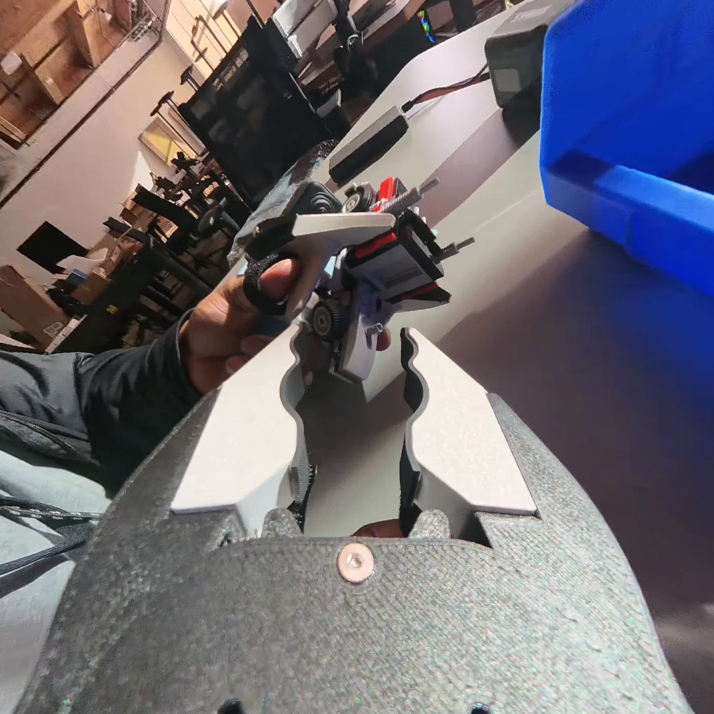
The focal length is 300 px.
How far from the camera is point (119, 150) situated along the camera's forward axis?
4.843 m

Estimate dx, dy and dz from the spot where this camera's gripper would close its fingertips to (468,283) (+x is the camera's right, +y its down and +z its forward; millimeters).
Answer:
(82, -38, 63)

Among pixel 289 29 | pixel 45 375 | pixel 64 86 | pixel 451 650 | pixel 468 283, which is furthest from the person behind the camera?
pixel 64 86

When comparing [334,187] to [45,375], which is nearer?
[45,375]

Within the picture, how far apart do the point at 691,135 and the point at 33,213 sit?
6.812 m

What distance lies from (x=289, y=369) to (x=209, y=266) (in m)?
4.167

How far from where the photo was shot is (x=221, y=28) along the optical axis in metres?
4.659

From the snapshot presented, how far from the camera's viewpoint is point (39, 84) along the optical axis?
4416 mm

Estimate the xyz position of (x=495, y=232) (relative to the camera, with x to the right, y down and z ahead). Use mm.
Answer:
(104, -94, 226)

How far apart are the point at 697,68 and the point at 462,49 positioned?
464 mm

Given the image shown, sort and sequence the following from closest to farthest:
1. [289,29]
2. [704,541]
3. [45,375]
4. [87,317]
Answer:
1. [704,541]
2. [45,375]
3. [289,29]
4. [87,317]

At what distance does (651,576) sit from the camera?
4.04 inches

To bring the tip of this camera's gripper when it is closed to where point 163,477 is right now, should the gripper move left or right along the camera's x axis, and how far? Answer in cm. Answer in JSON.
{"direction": "left", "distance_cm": 4.2}

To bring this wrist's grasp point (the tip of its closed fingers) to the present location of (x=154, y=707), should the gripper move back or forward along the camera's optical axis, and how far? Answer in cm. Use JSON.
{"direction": "back", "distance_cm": 11.6}

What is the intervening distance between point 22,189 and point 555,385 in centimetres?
689.9

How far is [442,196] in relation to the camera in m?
0.291

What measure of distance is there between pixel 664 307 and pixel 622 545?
0.108m

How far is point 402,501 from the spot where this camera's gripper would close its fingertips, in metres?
0.096

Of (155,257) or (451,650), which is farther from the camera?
(155,257)

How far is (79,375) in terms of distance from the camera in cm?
33.5

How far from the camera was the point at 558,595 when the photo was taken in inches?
2.00

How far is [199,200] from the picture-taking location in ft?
11.185

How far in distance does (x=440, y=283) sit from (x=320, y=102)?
1377mm

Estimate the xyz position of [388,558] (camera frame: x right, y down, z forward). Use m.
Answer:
(0.005, 0.034, 0.051)

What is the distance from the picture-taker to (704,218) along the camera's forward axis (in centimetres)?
10.2

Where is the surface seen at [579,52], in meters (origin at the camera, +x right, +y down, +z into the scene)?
(0.097, -0.133, 0.131)

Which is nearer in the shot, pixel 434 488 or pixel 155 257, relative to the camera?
pixel 434 488
